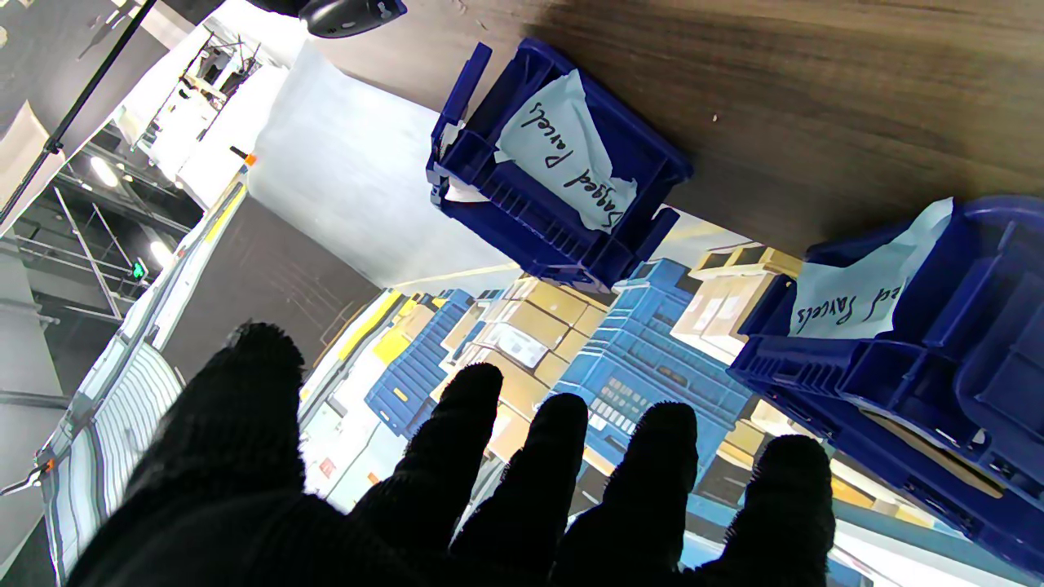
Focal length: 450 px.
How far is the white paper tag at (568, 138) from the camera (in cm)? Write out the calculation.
Actual span ≈ 11.8 cm
Edge pixels: (523, 106), (636, 188)
Apparent span = sqrt((636 - 523)^2 + (188 - 106)^2) = 140 px
Distance from the camera = focal length * actual span / apparent span = 450 * 11.8 / 140 = 37.9 cm
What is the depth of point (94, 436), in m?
0.86
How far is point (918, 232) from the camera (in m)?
0.28
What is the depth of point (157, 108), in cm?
441.8
